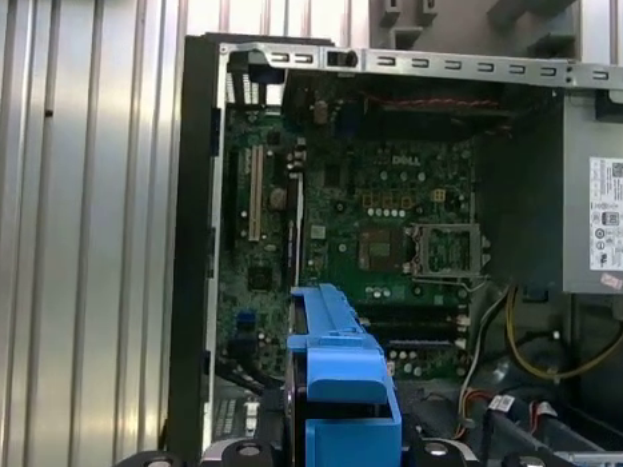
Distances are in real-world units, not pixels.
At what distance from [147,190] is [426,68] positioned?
283mm

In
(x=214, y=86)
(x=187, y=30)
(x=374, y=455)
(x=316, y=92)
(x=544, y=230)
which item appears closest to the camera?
(x=374, y=455)

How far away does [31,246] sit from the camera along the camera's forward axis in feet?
1.577

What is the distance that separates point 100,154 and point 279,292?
0.697ft

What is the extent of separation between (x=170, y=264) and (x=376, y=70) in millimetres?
272

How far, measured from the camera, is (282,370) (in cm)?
47.9

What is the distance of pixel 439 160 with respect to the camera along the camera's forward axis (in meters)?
0.502

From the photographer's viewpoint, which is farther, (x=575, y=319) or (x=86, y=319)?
(x=575, y=319)

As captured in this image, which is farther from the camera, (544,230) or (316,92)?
(316,92)

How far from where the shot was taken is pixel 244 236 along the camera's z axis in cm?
48.0

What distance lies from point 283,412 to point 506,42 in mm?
488

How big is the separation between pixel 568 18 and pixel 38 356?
2.004ft

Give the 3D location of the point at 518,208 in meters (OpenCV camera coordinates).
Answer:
(0.167, -0.020, 0.429)

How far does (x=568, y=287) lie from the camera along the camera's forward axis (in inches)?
14.30

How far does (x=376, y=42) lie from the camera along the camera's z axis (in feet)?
1.673

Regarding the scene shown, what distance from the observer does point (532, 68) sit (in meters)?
0.349

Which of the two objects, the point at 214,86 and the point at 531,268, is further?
the point at 531,268

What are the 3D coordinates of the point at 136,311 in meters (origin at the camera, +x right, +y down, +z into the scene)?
(-0.162, 0.072, 0.488)

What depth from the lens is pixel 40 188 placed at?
486 mm

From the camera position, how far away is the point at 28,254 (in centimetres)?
48.0

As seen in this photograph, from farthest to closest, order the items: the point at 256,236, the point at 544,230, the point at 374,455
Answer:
the point at 256,236 > the point at 544,230 > the point at 374,455

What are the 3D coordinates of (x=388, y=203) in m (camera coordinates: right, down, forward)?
(0.071, -0.028, 0.493)

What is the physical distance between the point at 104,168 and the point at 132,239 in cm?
7.2
